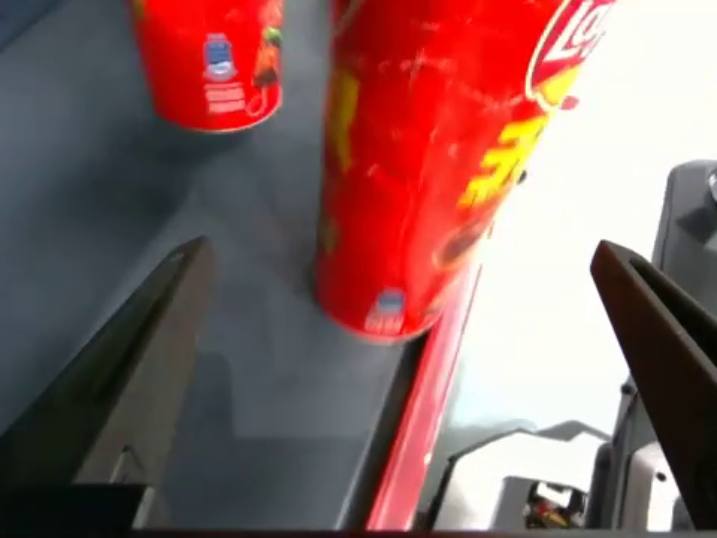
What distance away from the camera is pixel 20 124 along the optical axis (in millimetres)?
267

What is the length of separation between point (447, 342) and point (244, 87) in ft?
0.502

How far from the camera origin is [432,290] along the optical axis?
194 mm

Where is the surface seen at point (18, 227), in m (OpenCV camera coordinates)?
(-0.163, -0.020, 0.237)

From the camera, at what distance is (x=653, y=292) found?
0.336 feet

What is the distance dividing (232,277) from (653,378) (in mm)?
180

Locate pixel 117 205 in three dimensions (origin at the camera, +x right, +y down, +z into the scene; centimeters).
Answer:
(-12.1, -3.2, 24.7)

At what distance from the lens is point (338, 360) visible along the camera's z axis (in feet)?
0.703

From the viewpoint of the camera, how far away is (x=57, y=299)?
0.220 m

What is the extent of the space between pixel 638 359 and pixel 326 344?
0.451 feet

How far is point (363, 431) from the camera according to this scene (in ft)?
0.656

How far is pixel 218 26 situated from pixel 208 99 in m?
0.036

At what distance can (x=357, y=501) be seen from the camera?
0.188 meters

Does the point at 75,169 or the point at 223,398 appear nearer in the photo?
the point at 223,398

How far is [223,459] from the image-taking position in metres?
0.191

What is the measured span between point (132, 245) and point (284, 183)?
81mm

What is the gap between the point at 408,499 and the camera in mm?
197

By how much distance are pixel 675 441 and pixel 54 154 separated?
0.960ft

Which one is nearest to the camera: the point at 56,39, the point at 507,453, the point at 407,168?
the point at 407,168

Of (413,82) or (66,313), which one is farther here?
(66,313)

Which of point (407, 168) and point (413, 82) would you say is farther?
point (407, 168)

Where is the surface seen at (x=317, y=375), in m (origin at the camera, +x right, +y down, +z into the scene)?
(-0.018, 0.046, 0.210)

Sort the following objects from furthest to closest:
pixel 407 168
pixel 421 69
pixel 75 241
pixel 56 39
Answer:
pixel 56 39 > pixel 75 241 > pixel 407 168 > pixel 421 69
